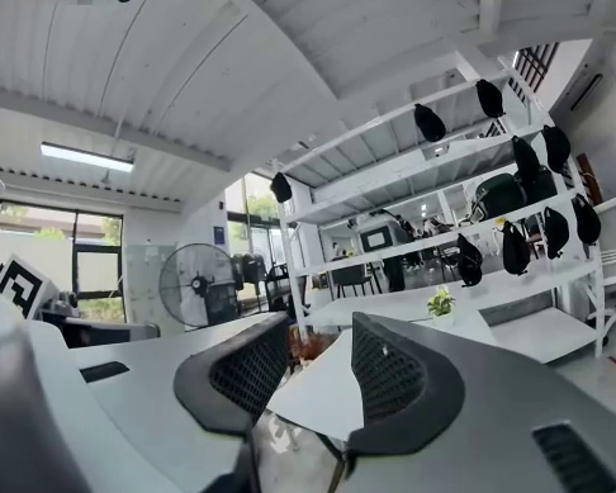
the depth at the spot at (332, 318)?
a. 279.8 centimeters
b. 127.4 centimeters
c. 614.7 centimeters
b
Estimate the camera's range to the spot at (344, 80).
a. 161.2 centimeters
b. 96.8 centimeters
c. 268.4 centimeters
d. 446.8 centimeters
a
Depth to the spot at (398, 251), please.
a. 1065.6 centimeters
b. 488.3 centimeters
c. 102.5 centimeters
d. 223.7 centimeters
c
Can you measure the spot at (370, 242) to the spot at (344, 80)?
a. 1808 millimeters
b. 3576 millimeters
a
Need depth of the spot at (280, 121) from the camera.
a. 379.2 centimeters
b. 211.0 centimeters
b
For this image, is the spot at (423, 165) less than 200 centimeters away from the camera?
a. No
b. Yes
b
